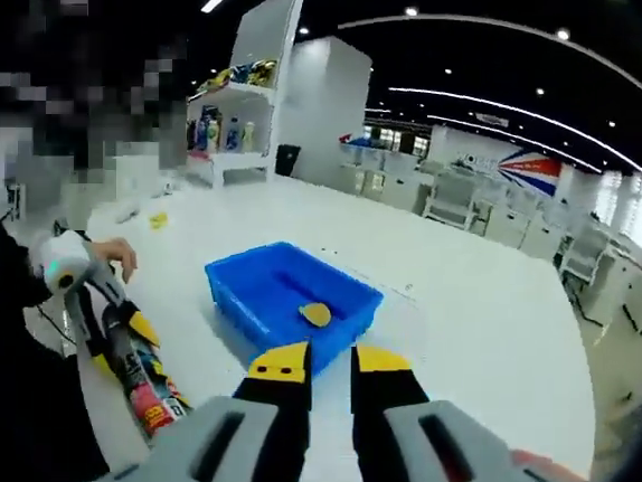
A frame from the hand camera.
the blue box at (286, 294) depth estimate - 0.420 m
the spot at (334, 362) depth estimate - 0.296 m
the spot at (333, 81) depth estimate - 2.583 m
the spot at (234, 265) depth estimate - 0.381 m
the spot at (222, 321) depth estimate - 0.341 m
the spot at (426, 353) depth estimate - 0.309 m
